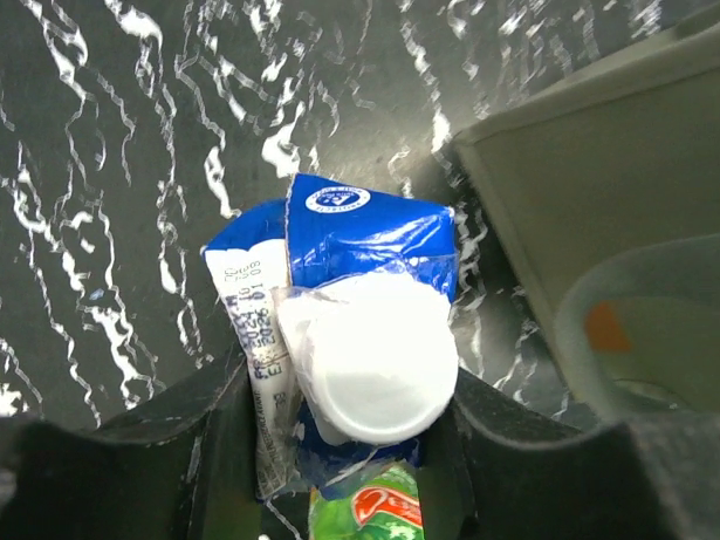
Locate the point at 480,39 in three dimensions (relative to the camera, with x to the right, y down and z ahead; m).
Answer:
(0.094, -0.180, 0.361)

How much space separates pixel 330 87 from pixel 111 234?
0.202 metres

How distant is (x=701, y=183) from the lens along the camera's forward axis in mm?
195

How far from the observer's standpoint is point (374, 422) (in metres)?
0.088

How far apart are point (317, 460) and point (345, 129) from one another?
0.293 meters

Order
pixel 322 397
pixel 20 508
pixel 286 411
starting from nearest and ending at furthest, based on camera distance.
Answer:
pixel 20 508
pixel 322 397
pixel 286 411

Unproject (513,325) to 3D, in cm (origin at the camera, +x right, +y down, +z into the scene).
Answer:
(12.8, 4.6, 38.7)

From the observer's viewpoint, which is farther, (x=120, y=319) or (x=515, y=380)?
(x=120, y=319)

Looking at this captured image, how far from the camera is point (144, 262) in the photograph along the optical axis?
350 millimetres

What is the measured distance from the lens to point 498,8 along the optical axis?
1.183 ft

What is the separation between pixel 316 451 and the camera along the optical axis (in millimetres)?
108

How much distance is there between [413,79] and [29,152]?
29.6cm

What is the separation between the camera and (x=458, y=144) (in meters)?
0.365

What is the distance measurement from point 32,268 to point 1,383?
0.095m

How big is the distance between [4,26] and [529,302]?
1.478ft

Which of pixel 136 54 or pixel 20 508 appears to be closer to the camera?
pixel 20 508

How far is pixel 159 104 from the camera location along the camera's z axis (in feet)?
1.116

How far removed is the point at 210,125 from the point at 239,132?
2.2cm

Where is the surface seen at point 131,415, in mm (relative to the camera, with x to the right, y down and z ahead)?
(-40, 25, 78)

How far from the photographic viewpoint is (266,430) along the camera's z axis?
11.1 centimetres

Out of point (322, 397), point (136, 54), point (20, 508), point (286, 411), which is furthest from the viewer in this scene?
point (136, 54)

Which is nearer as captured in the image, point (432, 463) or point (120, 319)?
point (432, 463)

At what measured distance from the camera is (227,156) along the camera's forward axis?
1.146 feet
